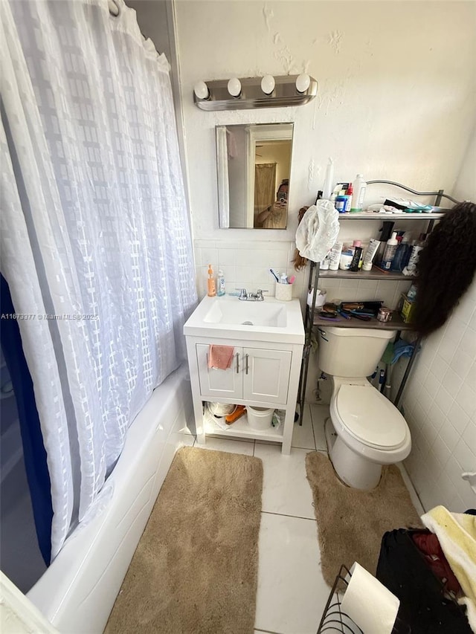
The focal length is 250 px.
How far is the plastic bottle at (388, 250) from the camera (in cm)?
135.1
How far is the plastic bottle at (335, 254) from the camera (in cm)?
137.9
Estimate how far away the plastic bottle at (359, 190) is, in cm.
127.9
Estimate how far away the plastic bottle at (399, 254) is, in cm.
135.5
